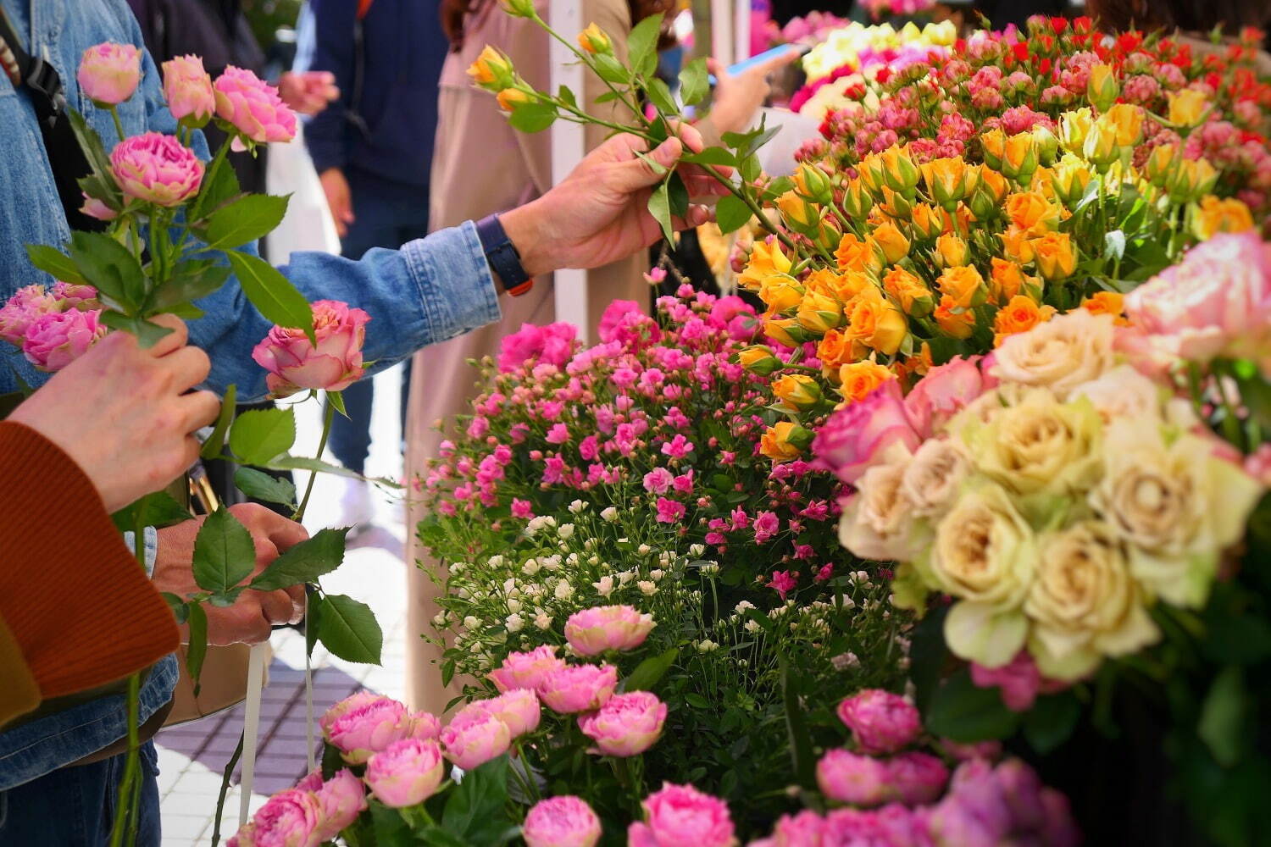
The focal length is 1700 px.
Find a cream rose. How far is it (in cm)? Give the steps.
Location: (984, 574)
Opposite edges: (981, 485), (986, 666)
Size in the image = sqrt((986 - 981)**2 + (666 - 485)**2) = 181 px
Actual size ~ 7.8 cm
Distance from the camera = focal length * actual size / size in the image = 1700 * 7.8 / 181 = 73.3 cm
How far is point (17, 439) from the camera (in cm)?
90.4
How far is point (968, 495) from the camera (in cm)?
74.1
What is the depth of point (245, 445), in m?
0.952
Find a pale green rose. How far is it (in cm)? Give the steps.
Location: (1085, 602)
Opposite edges: (1085, 521), (1085, 674)
Size in the image = 674 - 521 = 153 px
Actual size ~ 6.5 cm
Distance from the camera = focal length * actual size / size in the image = 1700 * 6.5 / 153 = 72.2 cm
